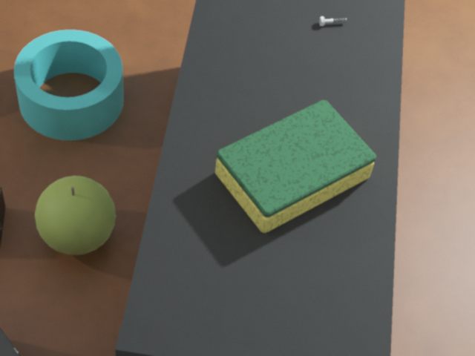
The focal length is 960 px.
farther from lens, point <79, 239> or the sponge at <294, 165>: Point <79, 239>
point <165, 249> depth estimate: 0.62 meters
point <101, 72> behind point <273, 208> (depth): 0.37 meters
